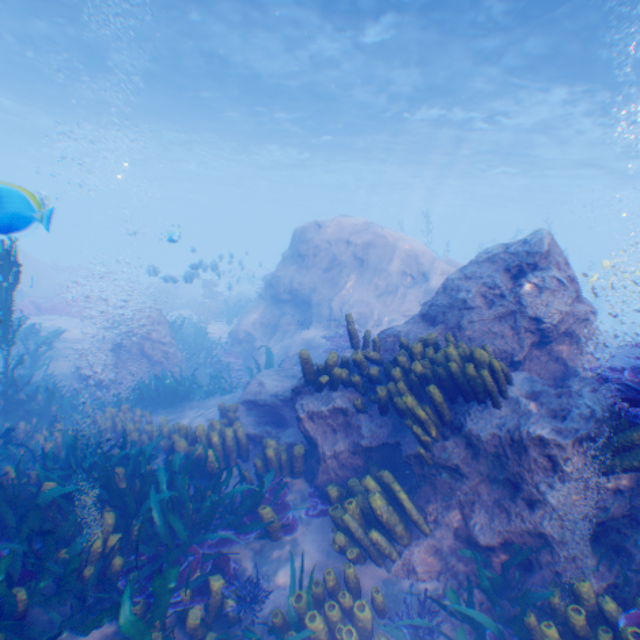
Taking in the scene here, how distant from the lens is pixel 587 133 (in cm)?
2440

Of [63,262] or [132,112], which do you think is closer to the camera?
[132,112]

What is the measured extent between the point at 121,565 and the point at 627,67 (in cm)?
2251

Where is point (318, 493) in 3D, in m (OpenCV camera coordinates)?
(0.01, 2.43, 6.09)

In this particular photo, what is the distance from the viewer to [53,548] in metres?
4.42

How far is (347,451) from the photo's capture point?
597 cm

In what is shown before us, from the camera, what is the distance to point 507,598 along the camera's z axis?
4075mm

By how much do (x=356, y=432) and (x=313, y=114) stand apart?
25.5 m

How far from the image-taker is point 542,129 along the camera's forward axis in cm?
2466

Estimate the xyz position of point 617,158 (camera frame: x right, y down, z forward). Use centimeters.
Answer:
(2075, -1125, 2839)

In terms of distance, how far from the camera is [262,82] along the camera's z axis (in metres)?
22.9

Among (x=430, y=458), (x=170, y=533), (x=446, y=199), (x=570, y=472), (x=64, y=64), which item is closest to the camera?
(x=570, y=472)

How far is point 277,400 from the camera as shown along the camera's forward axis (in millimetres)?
8063

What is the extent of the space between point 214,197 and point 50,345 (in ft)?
226

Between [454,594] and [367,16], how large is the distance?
17770mm

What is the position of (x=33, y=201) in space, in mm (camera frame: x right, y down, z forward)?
(-2306, -963, 3783)

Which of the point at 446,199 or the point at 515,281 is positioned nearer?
the point at 515,281

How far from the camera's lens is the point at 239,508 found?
18.7 ft

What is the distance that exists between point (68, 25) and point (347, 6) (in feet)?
40.3

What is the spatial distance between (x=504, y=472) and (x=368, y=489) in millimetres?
1573

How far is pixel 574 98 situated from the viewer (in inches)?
784

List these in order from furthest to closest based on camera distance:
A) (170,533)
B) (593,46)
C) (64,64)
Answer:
(64,64) → (593,46) → (170,533)

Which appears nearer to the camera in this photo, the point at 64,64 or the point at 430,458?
the point at 430,458
